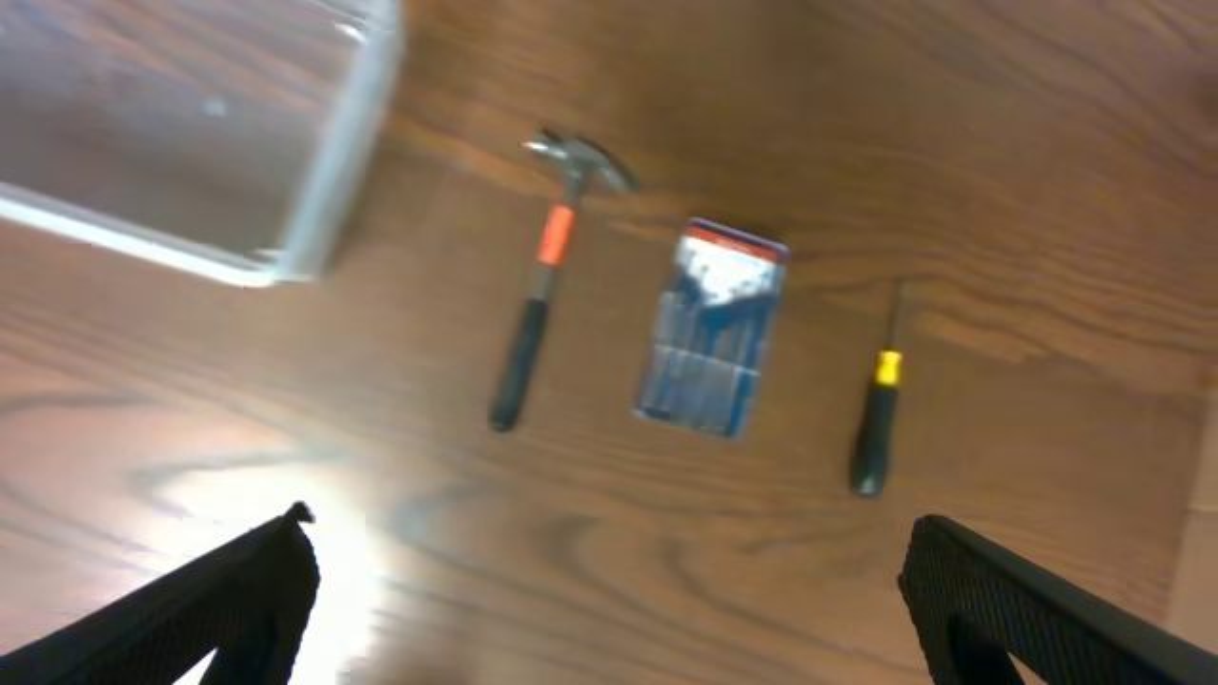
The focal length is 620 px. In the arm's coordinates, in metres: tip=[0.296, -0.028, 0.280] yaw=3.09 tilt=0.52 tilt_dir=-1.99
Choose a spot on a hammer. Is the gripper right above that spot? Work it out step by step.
Hammer: pixel (537, 303)
Spot straight below the gripper: (509, 423)
Offset right in the picture ≈ 0.016 m
Offset up in the picture ≈ 0.073 m
Picture right, in the arm's axes = (cos(yaw), sin(yaw)) = (cos(3.09), sin(3.09)) = (-0.999, 0.052)
Picture up, in the arm's axes = (-sin(yaw), cos(yaw)) = (-0.052, -0.999)
Move = offset right × picture right + offset up × picture up = 0.016 × (-0.999, 0.052) + 0.073 × (-0.052, -0.999) = (-0.020, -0.072) m
Target = tip + move = (0.296, -0.028) + (-0.020, -0.072) = (0.276, -0.100) m
Length of the move = √((-0.020)² + (-0.072)²) = 0.075 m
Lined up (within 0.02 m)? 0.075 ≥ 0.02, so no
